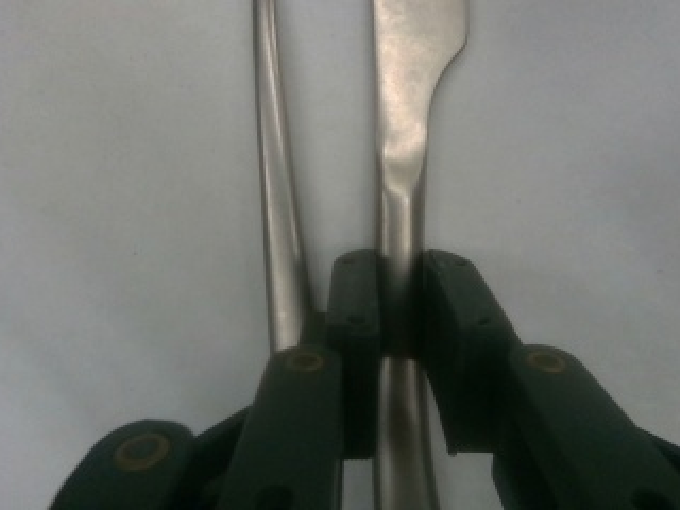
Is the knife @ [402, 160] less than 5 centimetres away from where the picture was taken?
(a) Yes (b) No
b
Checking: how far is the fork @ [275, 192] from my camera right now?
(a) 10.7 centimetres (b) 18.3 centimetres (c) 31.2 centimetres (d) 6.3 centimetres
a
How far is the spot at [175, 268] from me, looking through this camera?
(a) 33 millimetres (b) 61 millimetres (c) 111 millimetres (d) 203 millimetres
c
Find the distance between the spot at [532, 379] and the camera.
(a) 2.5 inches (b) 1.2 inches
a
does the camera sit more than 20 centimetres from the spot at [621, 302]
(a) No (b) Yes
a
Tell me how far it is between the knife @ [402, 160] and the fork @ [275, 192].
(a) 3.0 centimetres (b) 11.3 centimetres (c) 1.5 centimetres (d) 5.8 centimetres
a
